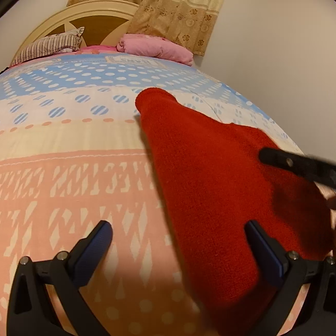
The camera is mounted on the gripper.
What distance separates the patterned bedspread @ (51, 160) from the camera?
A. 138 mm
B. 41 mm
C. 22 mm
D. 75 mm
A. 138 mm
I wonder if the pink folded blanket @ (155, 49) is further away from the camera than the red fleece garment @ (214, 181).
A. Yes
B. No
A. Yes
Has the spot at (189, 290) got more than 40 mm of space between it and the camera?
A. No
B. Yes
B. Yes
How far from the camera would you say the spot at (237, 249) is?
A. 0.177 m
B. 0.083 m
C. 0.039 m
B. 0.083 m
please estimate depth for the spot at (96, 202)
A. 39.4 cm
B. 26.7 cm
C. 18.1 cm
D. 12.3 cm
D. 12.3 cm
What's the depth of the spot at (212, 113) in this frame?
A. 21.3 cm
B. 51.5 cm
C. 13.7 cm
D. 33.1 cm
D. 33.1 cm
